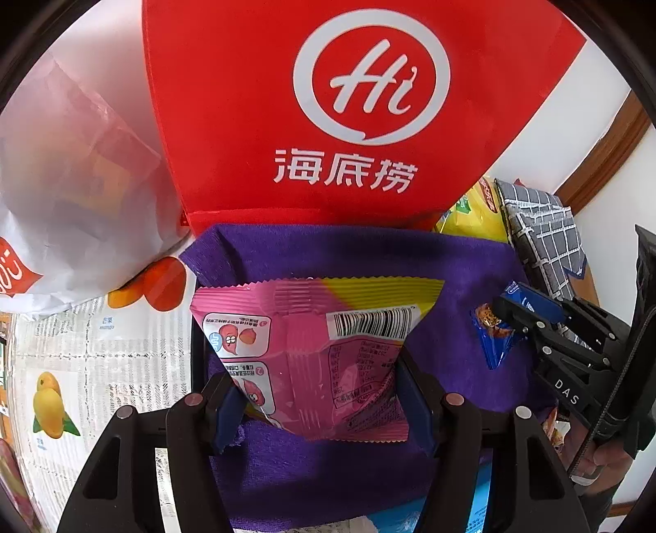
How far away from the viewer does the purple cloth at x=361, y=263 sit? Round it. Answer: About 22 cm
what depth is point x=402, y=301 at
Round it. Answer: About 9 cm
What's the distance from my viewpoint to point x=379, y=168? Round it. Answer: About 15 cm
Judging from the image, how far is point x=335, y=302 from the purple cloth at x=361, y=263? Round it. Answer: About 13 cm
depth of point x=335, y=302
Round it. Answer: About 9 cm
